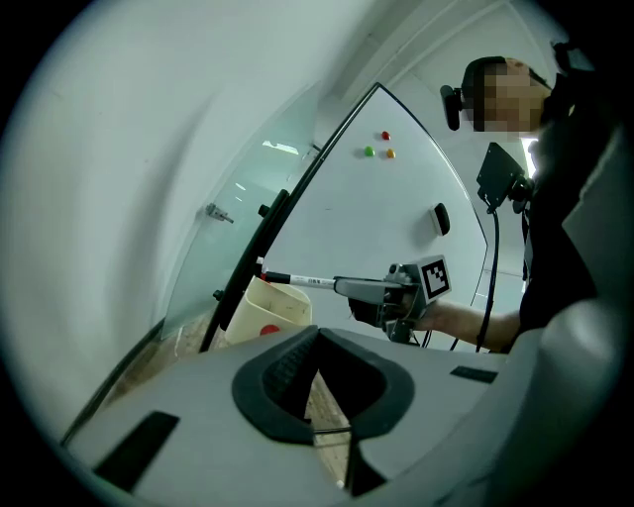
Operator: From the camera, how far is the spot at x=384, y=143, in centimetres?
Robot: 35.9 cm
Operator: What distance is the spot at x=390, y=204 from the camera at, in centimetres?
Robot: 37.8 cm
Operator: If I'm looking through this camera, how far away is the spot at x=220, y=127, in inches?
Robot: 18.6 in
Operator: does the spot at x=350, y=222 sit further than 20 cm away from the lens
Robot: yes
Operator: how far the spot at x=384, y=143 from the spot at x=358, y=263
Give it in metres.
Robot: 0.362 m
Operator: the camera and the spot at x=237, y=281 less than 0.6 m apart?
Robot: yes
